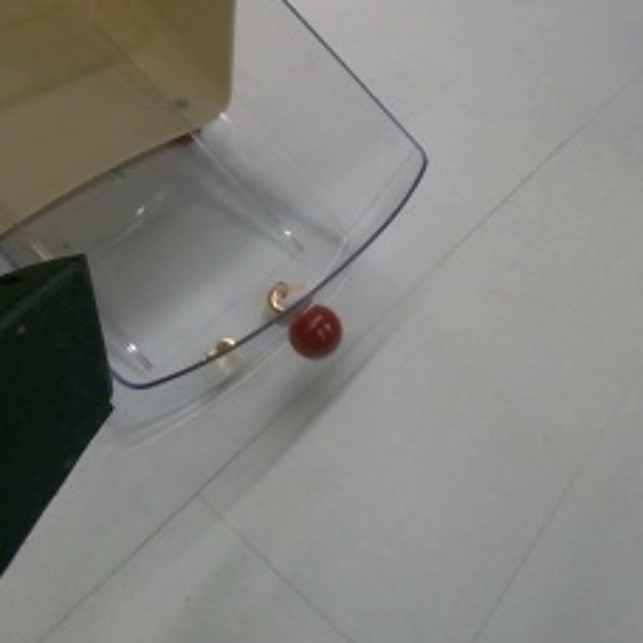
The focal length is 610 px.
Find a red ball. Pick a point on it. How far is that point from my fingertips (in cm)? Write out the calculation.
Where the fingertips would meet: pixel (393, 309), depth ≈ 10.8 cm
Red ball: pixel (314, 331), depth ≈ 18.8 cm
Ahead = object depth - fingertip depth = 18.8 - 10.8 = 8.0 cm
Right of the fingertips ≈ -2.1 cm
Down from the fingertips ≈ 0.3 cm
Distance = √(ahead² + right² + down²) = √(8.0² + (-2.1)² + 0.3²) = 8.3 cm
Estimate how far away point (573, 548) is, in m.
0.204
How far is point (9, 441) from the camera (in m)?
0.068
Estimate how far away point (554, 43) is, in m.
0.366
